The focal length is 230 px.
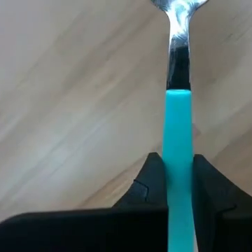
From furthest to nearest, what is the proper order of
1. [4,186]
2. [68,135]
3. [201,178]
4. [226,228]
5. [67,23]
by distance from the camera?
[4,186]
[68,135]
[67,23]
[201,178]
[226,228]

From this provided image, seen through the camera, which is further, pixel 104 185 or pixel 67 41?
pixel 104 185

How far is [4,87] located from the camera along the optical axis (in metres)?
0.124

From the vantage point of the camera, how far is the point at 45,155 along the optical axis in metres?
0.138

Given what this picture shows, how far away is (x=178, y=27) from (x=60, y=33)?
0.180 ft

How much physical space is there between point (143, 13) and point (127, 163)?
7.9cm

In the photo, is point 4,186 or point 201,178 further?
point 4,186

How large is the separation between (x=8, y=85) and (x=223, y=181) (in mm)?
111

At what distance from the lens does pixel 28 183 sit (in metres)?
0.148

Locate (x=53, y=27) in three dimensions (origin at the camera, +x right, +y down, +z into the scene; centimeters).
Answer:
(-3.2, -4.4, 10.8)

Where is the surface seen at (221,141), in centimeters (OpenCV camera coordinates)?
(5.3, 0.8, 11.9)

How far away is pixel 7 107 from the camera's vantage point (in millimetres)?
129

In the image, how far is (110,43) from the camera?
108 mm

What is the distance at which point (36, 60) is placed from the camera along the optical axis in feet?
0.379

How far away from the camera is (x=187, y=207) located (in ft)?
0.298

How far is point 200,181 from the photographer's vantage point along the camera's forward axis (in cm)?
7.9
